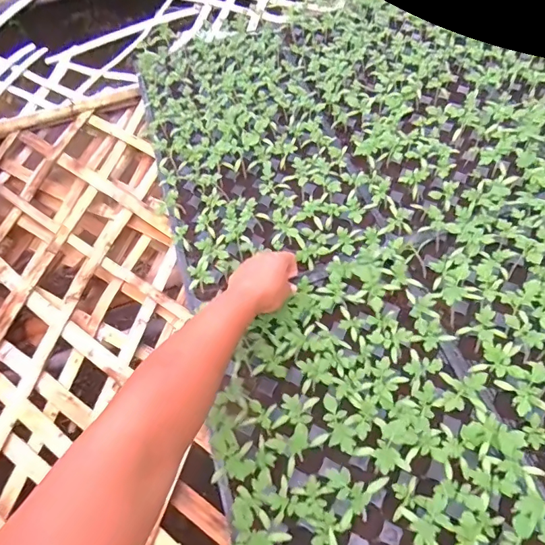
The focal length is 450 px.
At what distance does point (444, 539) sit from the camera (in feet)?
1.26

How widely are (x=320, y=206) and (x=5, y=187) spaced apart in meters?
0.60

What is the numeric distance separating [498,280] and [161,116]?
0.57 metres

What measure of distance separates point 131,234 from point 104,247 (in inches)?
2.44

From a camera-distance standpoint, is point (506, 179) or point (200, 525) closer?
point (200, 525)

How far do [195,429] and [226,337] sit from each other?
85mm

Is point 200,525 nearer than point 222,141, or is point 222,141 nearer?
point 200,525

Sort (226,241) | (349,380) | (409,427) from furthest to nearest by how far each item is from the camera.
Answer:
(226,241), (349,380), (409,427)

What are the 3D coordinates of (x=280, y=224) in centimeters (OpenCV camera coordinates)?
(1.0, -6.3, 58.5)

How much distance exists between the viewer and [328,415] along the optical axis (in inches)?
17.35

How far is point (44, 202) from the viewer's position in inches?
31.25

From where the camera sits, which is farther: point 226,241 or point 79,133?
point 79,133

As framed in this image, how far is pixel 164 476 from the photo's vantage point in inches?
11.99

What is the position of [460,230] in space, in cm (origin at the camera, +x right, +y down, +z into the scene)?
(23.6, -5.3, 56.2)

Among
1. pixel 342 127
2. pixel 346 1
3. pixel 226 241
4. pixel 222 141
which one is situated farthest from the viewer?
pixel 346 1

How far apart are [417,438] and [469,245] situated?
24.5 cm

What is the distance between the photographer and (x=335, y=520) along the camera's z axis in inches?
15.56

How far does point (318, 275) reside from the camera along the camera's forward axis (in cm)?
57.4

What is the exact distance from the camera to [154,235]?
729mm

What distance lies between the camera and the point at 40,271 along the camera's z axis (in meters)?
0.69

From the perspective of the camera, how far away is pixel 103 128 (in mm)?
860

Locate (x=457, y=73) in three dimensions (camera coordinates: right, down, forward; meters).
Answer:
(0.316, -0.340, 0.763)

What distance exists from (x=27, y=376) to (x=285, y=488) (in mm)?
391
